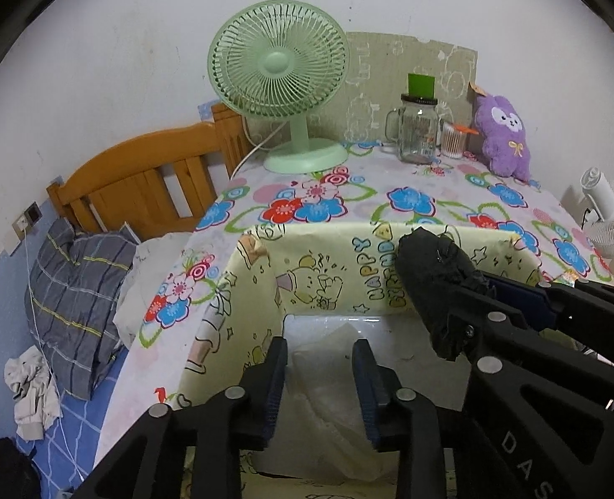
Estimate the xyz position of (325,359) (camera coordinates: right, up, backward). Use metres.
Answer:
(0.014, -0.083, -0.182)

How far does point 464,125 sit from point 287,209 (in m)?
0.516

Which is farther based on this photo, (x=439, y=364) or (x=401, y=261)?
(x=439, y=364)

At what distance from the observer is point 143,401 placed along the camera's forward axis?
16.8 cm

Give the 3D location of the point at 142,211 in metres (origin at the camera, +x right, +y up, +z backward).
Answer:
(-0.553, 0.141, -0.734)

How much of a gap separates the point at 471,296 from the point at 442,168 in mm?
459

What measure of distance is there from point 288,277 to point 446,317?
0.380 ft

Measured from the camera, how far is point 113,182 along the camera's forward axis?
658mm

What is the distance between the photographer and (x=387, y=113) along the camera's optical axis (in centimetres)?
53.4

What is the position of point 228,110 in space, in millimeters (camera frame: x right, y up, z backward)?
(-184, 329, -519)

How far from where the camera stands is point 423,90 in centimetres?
37.9

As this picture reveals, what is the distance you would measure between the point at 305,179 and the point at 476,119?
0.428 metres

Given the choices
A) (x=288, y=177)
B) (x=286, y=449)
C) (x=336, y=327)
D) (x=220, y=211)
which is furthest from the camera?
(x=288, y=177)

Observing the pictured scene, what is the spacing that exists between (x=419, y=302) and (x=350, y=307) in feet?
0.264

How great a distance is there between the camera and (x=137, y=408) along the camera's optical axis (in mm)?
162

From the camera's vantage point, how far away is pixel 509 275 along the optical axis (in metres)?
0.141

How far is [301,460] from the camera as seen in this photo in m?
0.124

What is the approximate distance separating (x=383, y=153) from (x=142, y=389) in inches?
22.78

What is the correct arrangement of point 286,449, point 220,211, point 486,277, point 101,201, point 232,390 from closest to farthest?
point 232,390, point 486,277, point 286,449, point 220,211, point 101,201

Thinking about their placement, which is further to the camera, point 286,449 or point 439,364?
point 439,364

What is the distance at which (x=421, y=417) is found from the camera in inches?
2.16

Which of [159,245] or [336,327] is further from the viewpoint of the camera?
[159,245]

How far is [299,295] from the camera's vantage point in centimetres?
19.6
